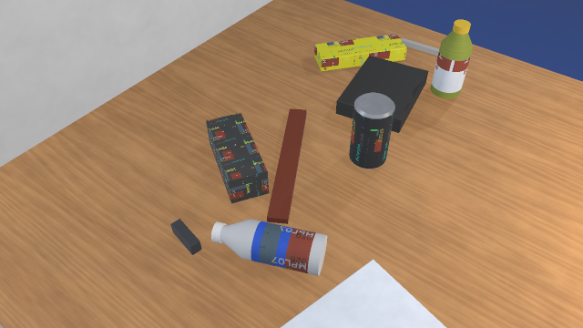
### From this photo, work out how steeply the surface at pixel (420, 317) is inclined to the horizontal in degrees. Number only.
0

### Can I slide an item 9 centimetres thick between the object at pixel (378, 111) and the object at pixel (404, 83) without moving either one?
no

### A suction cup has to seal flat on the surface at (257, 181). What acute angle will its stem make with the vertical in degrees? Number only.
90

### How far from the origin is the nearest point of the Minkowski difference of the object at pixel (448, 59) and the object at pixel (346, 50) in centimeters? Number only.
10

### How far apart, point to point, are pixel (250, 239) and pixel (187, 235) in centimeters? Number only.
11

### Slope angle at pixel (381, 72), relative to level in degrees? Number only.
0

